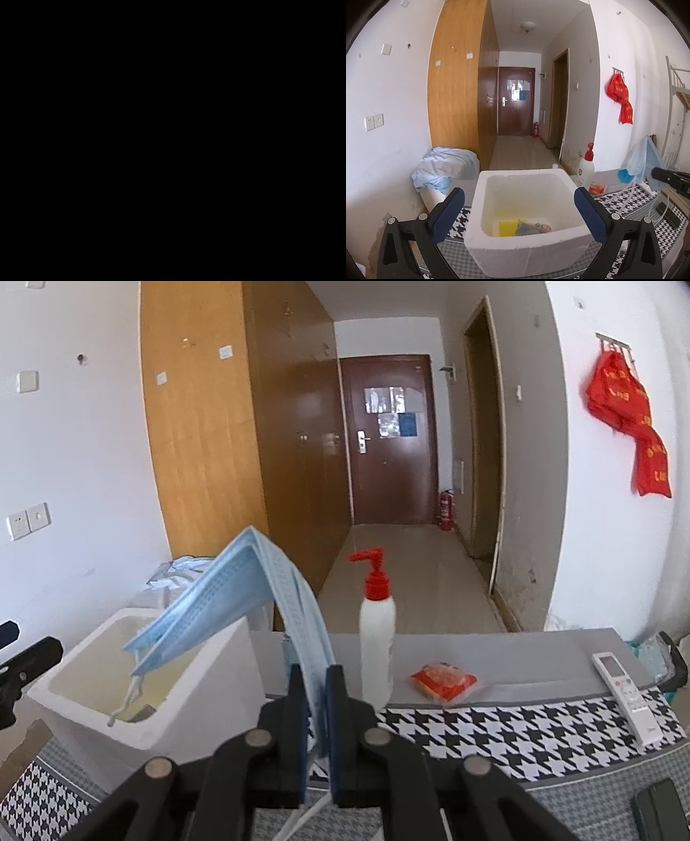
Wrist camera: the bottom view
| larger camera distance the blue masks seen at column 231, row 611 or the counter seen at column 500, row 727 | the counter |
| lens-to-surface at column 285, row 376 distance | 5 ft |
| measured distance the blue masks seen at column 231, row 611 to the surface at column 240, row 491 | 4 ft |
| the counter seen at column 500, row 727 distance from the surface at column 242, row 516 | 4 ft |
